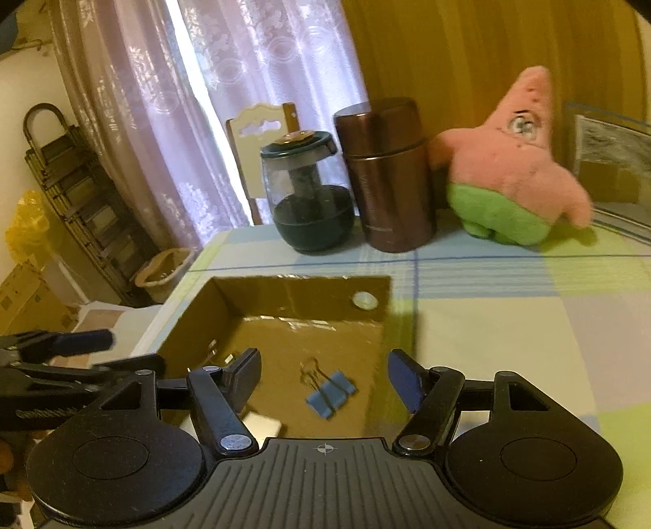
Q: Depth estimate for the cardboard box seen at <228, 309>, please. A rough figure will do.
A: 15 in.
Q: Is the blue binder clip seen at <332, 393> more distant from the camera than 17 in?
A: No.
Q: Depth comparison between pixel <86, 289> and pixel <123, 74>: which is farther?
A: Pixel <86, 289>.
